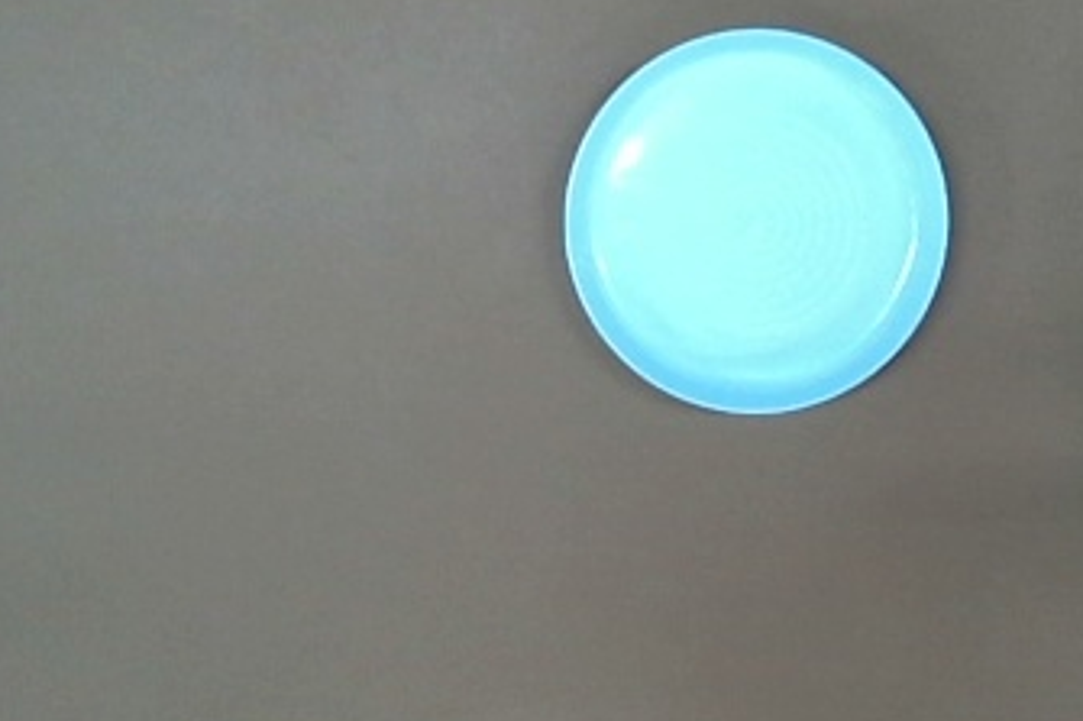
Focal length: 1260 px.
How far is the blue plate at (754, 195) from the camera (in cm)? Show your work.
Real size ≈ 18.6 cm
Opposite edges: (756, 30), (756, 412)
Size in pixels = 412 − 30 = 382 px
Distance = focal length × real size ÷ size in pixels = 1260 × 18.6 ÷ 382 = 61.4 cm
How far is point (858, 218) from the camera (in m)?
0.615
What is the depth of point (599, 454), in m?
0.642
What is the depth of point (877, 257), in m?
0.617
